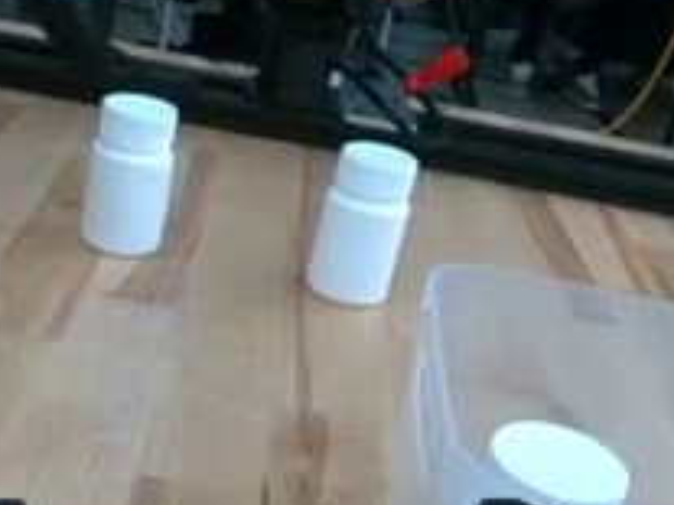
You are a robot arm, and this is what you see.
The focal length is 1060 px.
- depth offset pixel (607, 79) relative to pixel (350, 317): 142.7 inches
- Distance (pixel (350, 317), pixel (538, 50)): 147.6 inches
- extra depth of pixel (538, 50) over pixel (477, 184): 132.4 inches
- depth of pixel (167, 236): 22.1 inches
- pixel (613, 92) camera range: 163.5 inches
